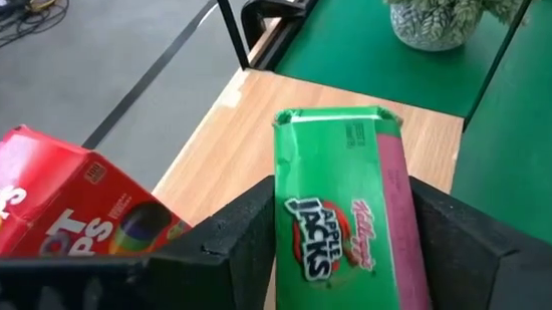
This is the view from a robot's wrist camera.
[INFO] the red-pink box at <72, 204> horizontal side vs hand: Left
